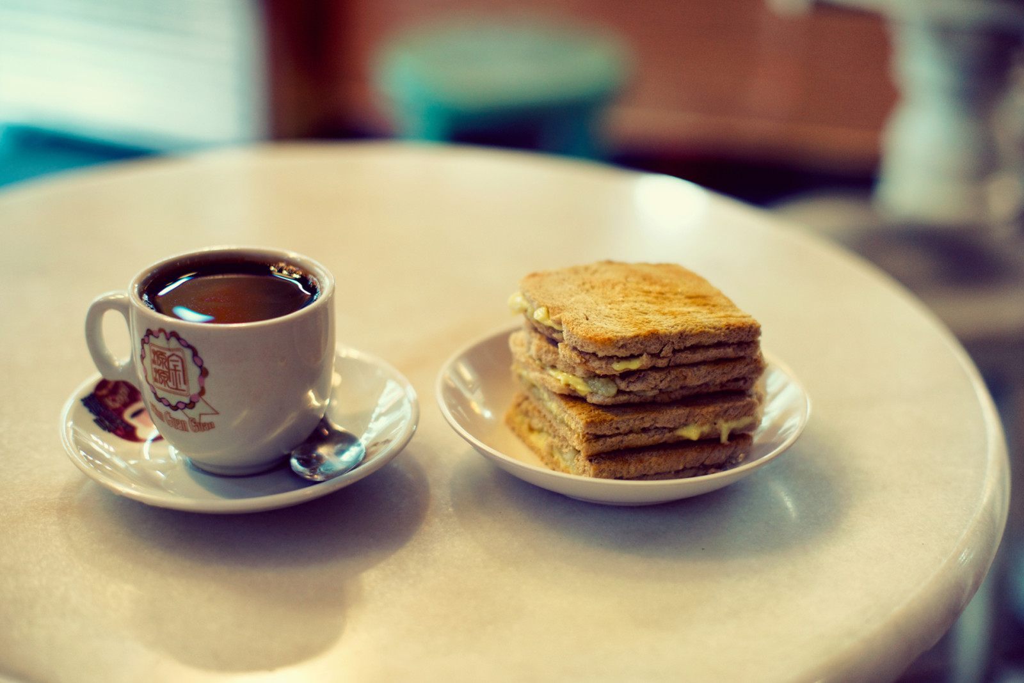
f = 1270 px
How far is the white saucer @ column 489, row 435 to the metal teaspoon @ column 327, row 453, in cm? Around 7.2 cm
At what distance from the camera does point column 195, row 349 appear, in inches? Around 18.2 in
